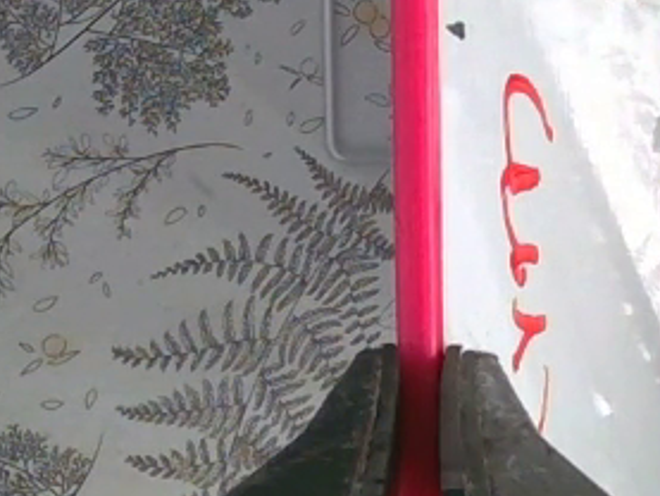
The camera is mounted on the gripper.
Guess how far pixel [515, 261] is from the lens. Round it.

0.18 m.

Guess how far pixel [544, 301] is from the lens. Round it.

0.20 m.

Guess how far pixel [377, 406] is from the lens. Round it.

0.11 m.

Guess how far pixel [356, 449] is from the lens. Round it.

0.10 m.

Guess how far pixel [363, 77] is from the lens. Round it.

0.38 m.

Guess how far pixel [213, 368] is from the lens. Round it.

0.37 m.

